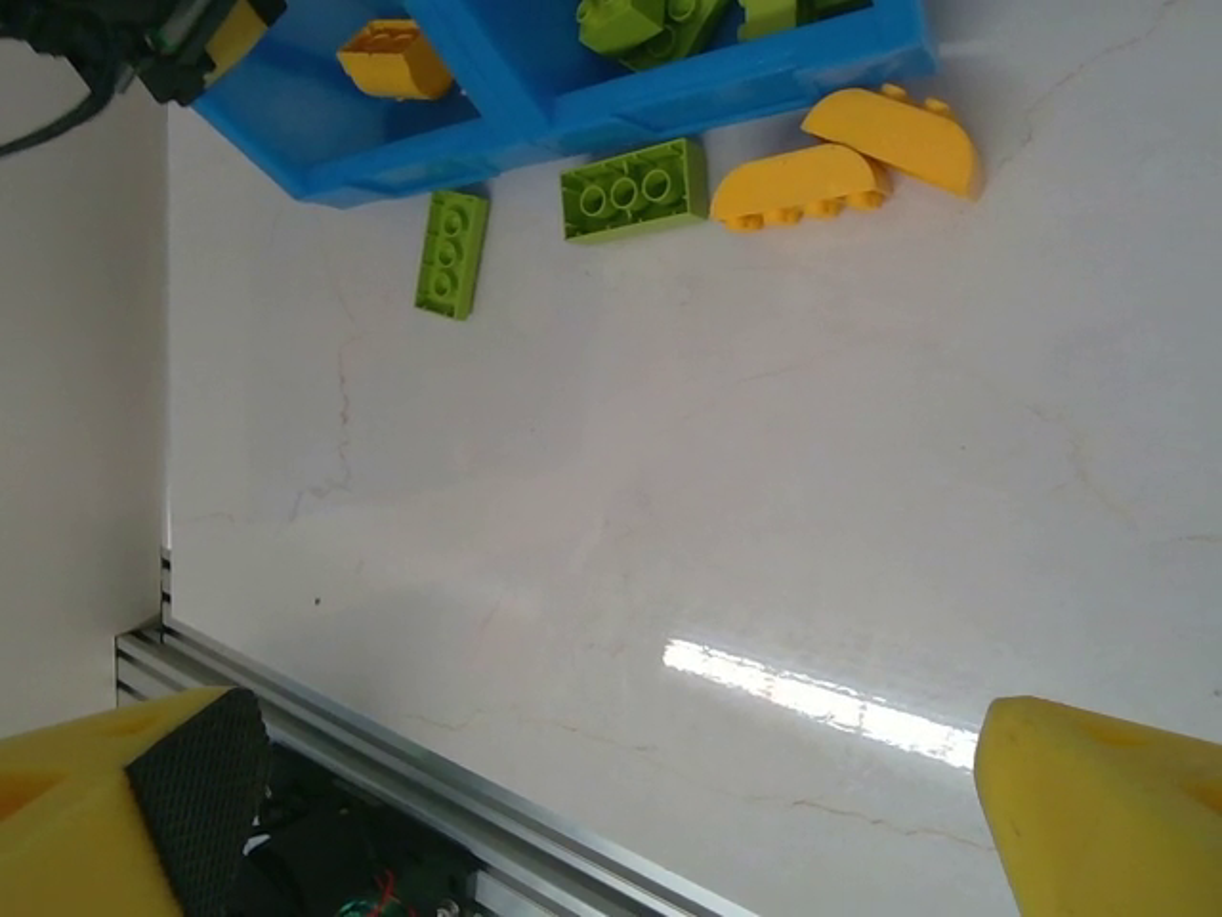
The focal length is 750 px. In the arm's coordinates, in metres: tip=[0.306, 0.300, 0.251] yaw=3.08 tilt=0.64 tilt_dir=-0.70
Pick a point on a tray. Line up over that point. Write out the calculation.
Tray: at (766, 75)
Where the gripper would land: (919, 493)
Offset right in the picture ≈ -0.048 m
Offset up in the picture ≈ 0.148 m
Picture right, in the arm's axes = (cos(yaw), sin(yaw)) = (cos(3.08), sin(3.08)) = (-0.998, 0.062)
Picture up, in the arm's axes = (-sin(yaw), cos(yaw)) = (-0.062, -0.998)
Move = offset right * picture right + offset up * picture up = -0.048 * (-0.998, 0.062) + 0.148 * (-0.062, -0.998) = (0.039, -0.151) m
Target = tip + move = (0.306, 0.300) + (0.039, -0.151) = (0.345, 0.149) m
Length of the move = sqrt(0.039^2 + (-0.151)^2) = 0.156 m
Already lined up (within 0.02 m)? 0.156 >= 0.02, so no
